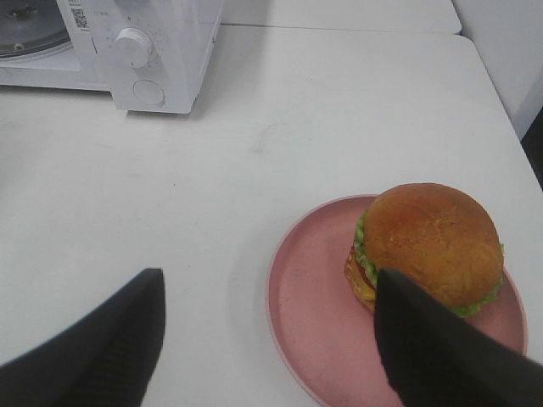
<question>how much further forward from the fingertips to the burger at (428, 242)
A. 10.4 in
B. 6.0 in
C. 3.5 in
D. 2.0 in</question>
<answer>B.</answer>
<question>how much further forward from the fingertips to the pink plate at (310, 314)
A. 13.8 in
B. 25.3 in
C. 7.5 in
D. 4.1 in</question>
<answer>C.</answer>
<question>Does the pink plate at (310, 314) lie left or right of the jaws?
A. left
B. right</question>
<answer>B.</answer>
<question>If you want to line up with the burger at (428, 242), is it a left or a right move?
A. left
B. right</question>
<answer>B.</answer>
